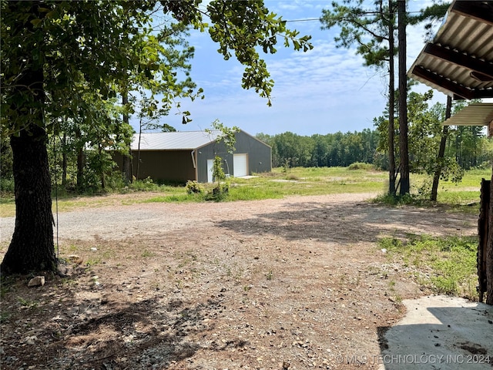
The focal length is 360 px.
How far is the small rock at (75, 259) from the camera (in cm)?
507.8
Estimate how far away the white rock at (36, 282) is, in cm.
401.6
